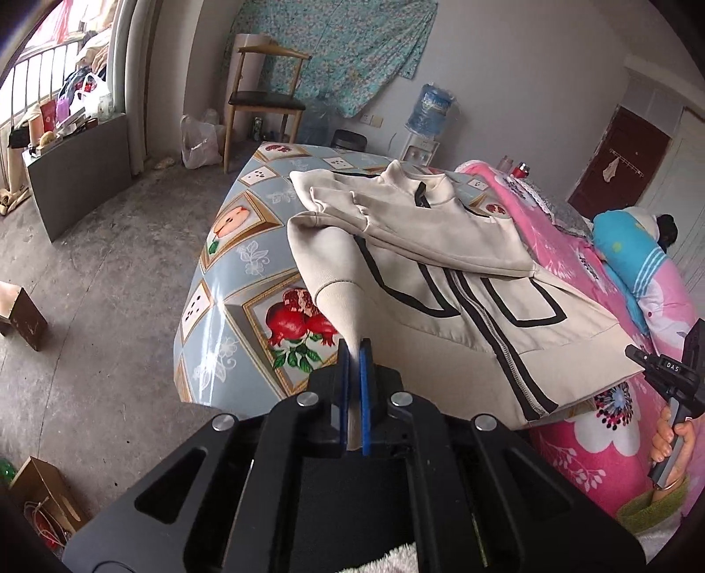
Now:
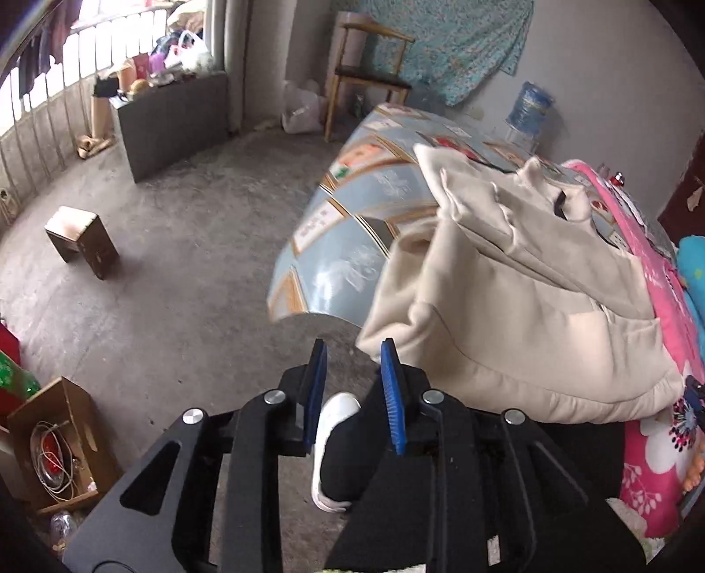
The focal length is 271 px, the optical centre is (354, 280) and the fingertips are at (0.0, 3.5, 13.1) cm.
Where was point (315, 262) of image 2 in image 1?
[194, 354]
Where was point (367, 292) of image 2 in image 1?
[229, 380]
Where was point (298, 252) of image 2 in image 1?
[183, 339]
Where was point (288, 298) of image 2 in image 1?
[181, 387]
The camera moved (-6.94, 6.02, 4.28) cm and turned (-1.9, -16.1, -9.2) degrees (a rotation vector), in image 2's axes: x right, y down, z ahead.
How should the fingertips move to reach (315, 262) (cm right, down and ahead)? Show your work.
In image 1: (194, 354)
Lens distortion: too large to triangulate
Estimated depth ~ 23.6 cm
Right of the camera = (x - centre x) * depth / focal length = (315 - 354) * 23.6 / 271 = -3.4 cm
Down from the camera = (y - centre y) * depth / focal length = (262 - 280) * 23.6 / 271 = -1.6 cm
Offset = (right, down, depth) - fingertips = (-3.4, -1.6, 23.6) - (0.0, 3.5, 13.1) = (-3.4, -5.1, 10.5) cm
Would the fingertips close on that exact spot? no
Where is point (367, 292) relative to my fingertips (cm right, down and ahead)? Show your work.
In image 1: (229, 380)
Lens distortion: too large to triangulate
Estimated depth ~ 19.5 cm
Right of the camera = (x - centre x) * depth / focal length = (367 - 354) * 19.5 / 271 = 0.9 cm
Down from the camera = (y - centre y) * depth / focal length = (292 - 280) * 19.5 / 271 = 0.9 cm
Offset = (right, down, depth) - fingertips = (0.9, 0.9, 19.5) - (0.0, 3.5, 13.1) = (0.9, -2.6, 6.4) cm
Would the fingertips close on that exact spot? no
